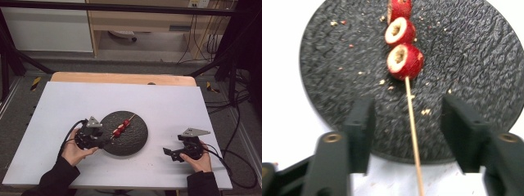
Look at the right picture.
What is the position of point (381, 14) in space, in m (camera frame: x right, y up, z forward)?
(-0.013, 0.090, 0.190)

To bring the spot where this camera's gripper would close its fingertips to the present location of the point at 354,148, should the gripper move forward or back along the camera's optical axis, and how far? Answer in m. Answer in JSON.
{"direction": "back", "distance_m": 0.039}

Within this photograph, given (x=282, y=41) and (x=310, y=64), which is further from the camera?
(x=282, y=41)

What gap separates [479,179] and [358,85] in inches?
4.99

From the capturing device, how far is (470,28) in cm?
19.1

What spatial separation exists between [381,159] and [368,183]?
20 millimetres

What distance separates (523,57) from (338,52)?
0.572 feet

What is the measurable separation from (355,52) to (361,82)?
0.110 ft

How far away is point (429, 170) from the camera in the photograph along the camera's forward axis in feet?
0.469

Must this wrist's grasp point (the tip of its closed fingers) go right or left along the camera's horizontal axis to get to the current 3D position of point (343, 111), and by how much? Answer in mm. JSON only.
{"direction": "left", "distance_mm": 46}

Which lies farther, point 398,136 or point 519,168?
point 398,136

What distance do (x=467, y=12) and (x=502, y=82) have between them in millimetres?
88

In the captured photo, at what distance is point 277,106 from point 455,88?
0.160 metres

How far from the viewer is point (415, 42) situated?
0.183 metres

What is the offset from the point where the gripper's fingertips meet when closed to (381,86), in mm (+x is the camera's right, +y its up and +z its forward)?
(-17, 17, 44)

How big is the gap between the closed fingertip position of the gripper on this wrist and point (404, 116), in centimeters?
3.3

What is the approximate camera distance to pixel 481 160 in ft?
0.248

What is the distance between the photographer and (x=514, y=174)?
0.174 feet

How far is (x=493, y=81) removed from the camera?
0.540 ft

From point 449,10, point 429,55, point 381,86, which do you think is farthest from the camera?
point 449,10

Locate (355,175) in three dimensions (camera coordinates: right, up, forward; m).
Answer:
(-0.030, -0.061, 0.137)

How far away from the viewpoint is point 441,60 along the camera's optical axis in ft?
0.580

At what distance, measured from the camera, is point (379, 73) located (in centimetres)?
16.3

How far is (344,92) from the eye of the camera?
0.479 ft

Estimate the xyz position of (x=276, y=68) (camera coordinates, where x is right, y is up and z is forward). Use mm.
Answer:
(-112, 29, 168)

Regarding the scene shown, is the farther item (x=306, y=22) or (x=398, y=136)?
(x=306, y=22)

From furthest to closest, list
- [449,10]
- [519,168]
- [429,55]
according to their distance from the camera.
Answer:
1. [449,10]
2. [429,55]
3. [519,168]
